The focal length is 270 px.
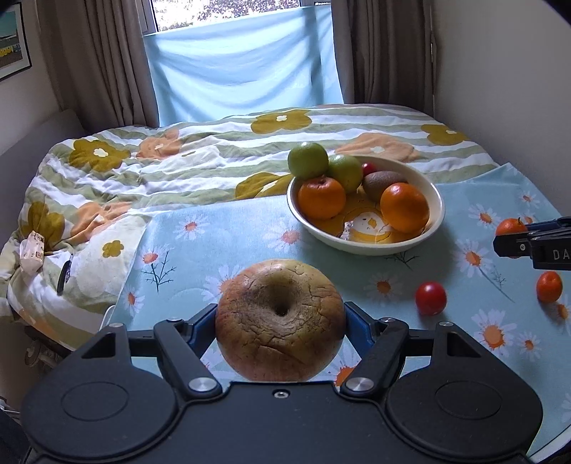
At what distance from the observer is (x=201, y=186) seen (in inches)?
32.25

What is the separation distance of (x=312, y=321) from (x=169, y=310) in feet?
0.692

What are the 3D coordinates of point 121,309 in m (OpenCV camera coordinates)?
(-0.176, 0.068, 0.251)

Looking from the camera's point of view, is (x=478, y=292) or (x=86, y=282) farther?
(x=86, y=282)

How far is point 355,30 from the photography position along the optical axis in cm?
104.9

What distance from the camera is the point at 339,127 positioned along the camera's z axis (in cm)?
99.1

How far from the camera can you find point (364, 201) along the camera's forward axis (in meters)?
0.348

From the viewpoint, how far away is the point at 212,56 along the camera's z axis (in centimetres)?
123.2

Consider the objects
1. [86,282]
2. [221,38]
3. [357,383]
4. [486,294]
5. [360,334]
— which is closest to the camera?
[357,383]

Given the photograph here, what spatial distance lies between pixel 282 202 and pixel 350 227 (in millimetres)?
112

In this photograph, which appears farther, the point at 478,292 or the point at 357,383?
the point at 478,292

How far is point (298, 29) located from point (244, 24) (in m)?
0.315

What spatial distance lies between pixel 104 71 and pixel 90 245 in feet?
3.804

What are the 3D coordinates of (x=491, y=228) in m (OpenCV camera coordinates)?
(0.299, -0.027, 0.289)

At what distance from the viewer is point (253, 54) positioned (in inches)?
49.09

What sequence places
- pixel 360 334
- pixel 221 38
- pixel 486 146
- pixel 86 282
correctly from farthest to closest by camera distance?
pixel 221 38 > pixel 486 146 > pixel 86 282 > pixel 360 334

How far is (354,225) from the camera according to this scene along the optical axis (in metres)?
0.319

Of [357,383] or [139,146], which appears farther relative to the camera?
[139,146]

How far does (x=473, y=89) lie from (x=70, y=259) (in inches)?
69.28

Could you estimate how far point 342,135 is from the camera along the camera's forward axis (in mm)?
945

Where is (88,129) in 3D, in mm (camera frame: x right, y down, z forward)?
(-1218, -746, 1234)

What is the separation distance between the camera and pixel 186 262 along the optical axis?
32.0 cm

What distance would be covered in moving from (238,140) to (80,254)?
0.731 metres
